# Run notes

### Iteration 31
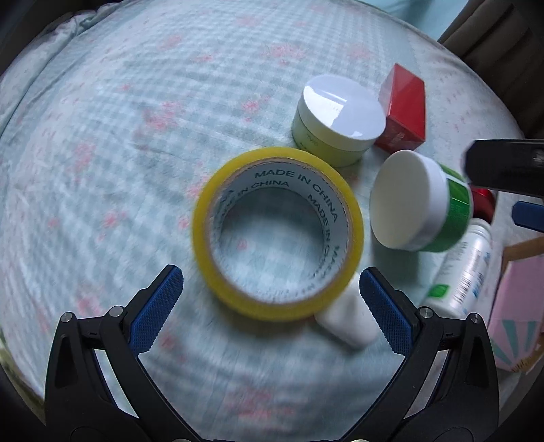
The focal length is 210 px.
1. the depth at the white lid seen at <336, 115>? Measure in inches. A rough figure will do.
5 inches
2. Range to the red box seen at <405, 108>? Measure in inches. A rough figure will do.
6 inches
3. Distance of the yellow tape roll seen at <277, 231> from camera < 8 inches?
Yep
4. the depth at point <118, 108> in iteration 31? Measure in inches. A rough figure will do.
7 inches
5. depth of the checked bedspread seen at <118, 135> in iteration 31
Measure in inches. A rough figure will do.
6 inches

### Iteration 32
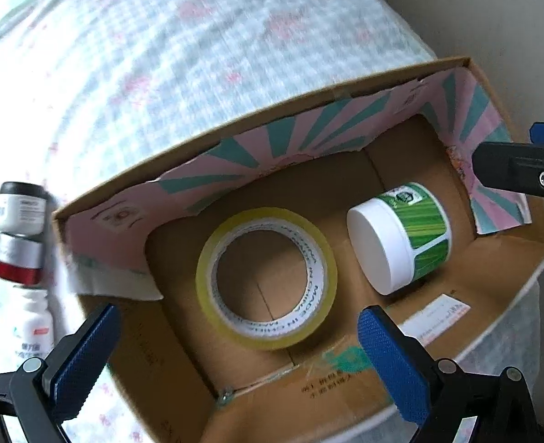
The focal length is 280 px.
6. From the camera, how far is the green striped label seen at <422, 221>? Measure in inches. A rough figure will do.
7 inches
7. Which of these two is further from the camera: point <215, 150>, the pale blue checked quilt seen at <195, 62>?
The pale blue checked quilt seen at <195, 62>

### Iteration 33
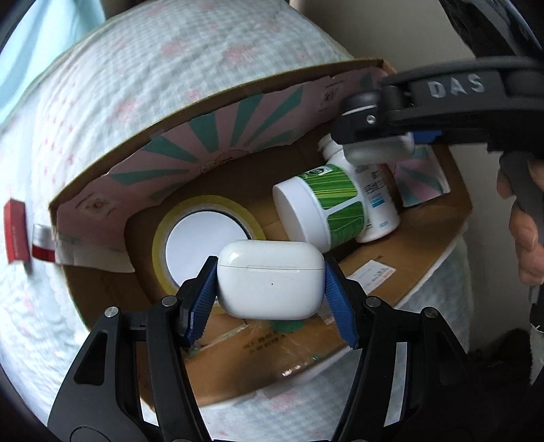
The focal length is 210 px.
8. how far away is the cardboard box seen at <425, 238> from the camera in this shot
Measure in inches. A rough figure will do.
6 inches
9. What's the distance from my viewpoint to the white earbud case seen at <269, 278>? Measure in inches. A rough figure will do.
4 inches

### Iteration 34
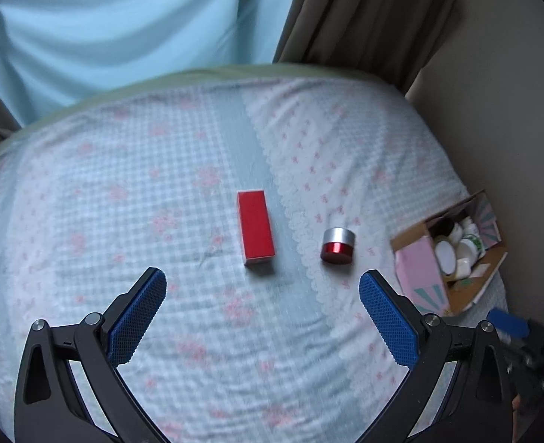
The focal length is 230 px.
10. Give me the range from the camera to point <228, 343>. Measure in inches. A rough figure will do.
11 inches
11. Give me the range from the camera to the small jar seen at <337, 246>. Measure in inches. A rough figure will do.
13 inches
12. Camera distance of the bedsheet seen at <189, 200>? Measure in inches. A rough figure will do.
14 inches
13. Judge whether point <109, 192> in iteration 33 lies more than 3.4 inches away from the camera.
Yep
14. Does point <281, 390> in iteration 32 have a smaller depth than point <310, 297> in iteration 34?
Yep
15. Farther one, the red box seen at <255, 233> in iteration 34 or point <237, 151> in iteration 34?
Point <237, 151> in iteration 34
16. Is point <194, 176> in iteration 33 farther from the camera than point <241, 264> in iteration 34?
Nope
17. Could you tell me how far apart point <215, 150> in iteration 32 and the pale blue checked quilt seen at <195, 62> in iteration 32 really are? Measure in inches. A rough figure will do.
7 inches
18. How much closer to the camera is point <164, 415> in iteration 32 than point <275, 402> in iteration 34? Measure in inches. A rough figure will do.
5 inches
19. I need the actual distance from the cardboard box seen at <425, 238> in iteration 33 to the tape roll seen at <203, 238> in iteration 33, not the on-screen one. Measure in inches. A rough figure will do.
7 inches
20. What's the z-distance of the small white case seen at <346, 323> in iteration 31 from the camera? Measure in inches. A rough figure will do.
5 inches
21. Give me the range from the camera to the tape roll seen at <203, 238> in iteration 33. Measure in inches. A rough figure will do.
6 inches
